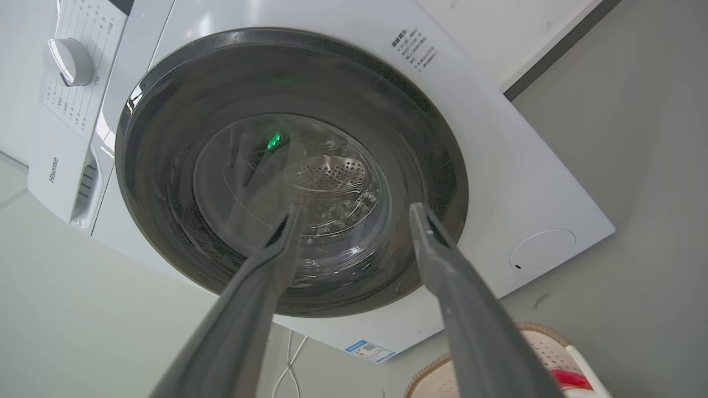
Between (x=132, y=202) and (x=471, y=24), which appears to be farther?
(x=471, y=24)

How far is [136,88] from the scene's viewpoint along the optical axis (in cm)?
32.8

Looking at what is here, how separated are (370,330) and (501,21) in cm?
93.3

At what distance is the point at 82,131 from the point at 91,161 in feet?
0.155

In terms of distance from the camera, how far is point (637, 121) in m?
0.536

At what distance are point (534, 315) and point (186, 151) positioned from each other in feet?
2.156

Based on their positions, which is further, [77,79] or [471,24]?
[471,24]

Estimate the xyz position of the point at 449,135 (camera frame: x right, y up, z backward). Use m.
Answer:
(0.122, 0.076, -0.336)

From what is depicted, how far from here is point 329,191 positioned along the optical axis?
47.3 centimetres

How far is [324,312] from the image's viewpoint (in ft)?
1.703

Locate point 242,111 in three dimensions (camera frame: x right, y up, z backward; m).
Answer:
(-0.136, 0.108, -0.342)

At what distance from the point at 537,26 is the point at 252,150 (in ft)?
3.002

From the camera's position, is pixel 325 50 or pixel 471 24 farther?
pixel 471 24

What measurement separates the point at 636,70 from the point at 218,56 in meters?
0.876

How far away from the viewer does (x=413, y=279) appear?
1.497ft

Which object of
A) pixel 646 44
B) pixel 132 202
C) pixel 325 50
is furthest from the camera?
pixel 646 44

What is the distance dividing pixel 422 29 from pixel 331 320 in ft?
1.802

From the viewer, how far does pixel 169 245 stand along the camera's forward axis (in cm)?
44.9

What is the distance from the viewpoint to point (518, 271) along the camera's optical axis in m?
0.500

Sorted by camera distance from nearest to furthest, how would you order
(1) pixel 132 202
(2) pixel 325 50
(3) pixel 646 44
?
(2) pixel 325 50, (1) pixel 132 202, (3) pixel 646 44

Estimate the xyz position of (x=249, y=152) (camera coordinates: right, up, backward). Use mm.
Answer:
(-158, 69, -425)

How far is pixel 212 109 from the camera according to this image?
0.339 m

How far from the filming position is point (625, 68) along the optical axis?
0.622 meters
